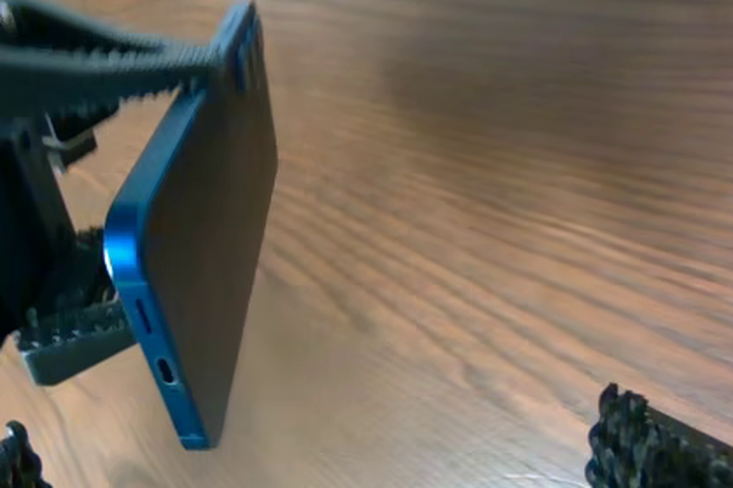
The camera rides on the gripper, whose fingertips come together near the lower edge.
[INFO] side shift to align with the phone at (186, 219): 0.026 m to the left
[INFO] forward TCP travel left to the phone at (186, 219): 0.051 m
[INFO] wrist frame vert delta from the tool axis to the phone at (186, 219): 0.026 m up
